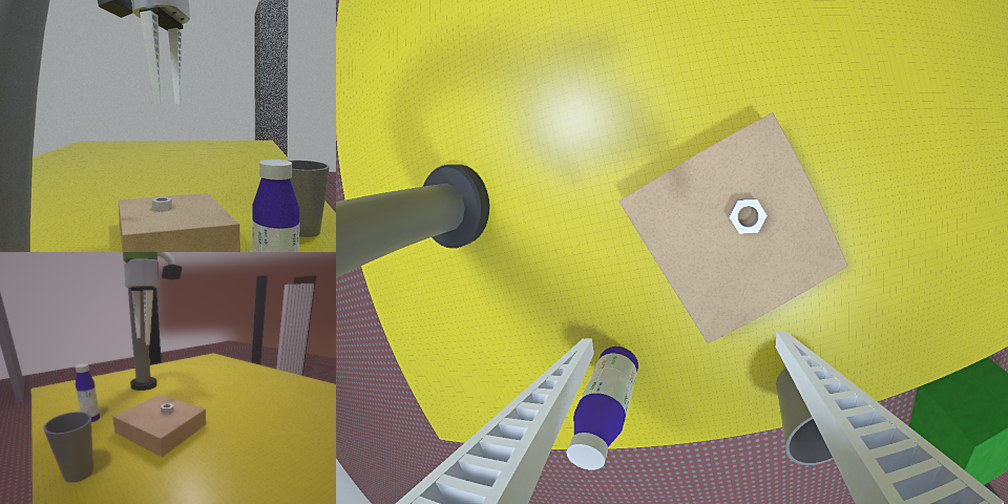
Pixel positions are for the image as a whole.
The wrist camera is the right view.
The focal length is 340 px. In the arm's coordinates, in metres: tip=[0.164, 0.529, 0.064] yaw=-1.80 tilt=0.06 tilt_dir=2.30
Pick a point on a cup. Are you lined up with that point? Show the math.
Cup: pixel (792, 417)
Spot straight below the gripper: (687, 251)
Gap right in the picture: about 0.092 m
Gap up in the picture: about -0.144 m
Picture right, in the arm's axes = (cos(yaw), sin(yaw)) = (cos(-1.80), sin(-1.80)) = (-0.227, -0.974)
Picture up, in the arm's axes = (-sin(yaw), cos(yaw)) = (0.974, -0.227)
Move = gap right * picture right + gap up * picture up = 0.092 * (-0.227, -0.974) + (-0.144) * (0.974, -0.227) = (-0.161, -0.057) m
New position = tip + move = (0.164, 0.529) + (-0.161, -0.057) = (0.003, 0.472) m
Length of the move = sqrt((-0.161)^2 + (-0.057)^2) = 0.171 m
Lined up (within 0.02 m)? 0.171 >= 0.02, so no
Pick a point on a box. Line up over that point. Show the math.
Box: pixel (711, 246)
Spot straight below the gripper: (687, 251)
Gap right in the picture: about 0.019 m
Gap up in the picture: about 0.005 m
Picture right, in the arm's axes = (cos(yaw), sin(yaw)) = (cos(-1.80), sin(-1.80)) = (-0.227, -0.974)
Picture up, in the arm's axes = (-sin(yaw), cos(yaw)) = (0.974, -0.227)
Move = gap right * picture right + gap up * picture up = 0.019 * (-0.227, -0.974) + 0.005 * (0.974, -0.227) = (0.001, -0.020) m
New position = tip + move = (0.164, 0.529) + (0.001, -0.020) = (0.165, 0.509) m
Length of the move = sqrt(0.001^2 + (-0.020)^2) = 0.02002 m
Lined up already (within 0.02 m)? 0.02002 >= 0.02, so no
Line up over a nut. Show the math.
Nut: pixel (755, 223)
Spot straight below the gripper: (687, 251)
Gap right in the picture: about 0.054 m
Gap up in the picture: about 0.025 m
Picture right, in the arm's axes = (cos(yaw), sin(yaw)) = (cos(-1.80), sin(-1.80)) = (-0.227, -0.974)
Picture up, in the arm's axes = (-sin(yaw), cos(yaw)) = (0.974, -0.227)
Move = gap right * picture right + gap up * picture up = 0.054 * (-0.227, -0.974) + 0.025 * (0.974, -0.227) = (0.012, -0.058) m
New position = tip + move = (0.164, 0.529) + (0.012, -0.058) = (0.176, 0.471) m
Length of the move = sqrt(0.012^2 + (-0.058)^2) = 0.059 m
Lined up already (within 0.02 m)? 0.059 >= 0.02, so no
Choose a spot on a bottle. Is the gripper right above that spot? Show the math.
Bottle: pixel (603, 407)
Spot straight below the gripper: (687, 251)
Gap right in the picture: about -0.070 m
Gap up in the picture: about -0.113 m
Picture right, in the arm's axes = (cos(yaw), sin(yaw)) = (cos(-1.80), sin(-1.80)) = (-0.227, -0.974)
Picture up, in the arm's axes = (-sin(yaw), cos(yaw)) = (0.974, -0.227)
Move = gap right * picture right + gap up * picture up = -0.070 * (-0.227, -0.974) + (-0.113) * (0.974, -0.227) = (-0.094, 0.094) m
New position = tip + move = (0.164, 0.529) + (-0.094, 0.094) = (0.070, 0.623) m
Length of the move = sqrt((-0.094)^2 + 0.094^2) = 0.133 m
Lined up (within 0.02 m)? 0.133 >= 0.02, so no
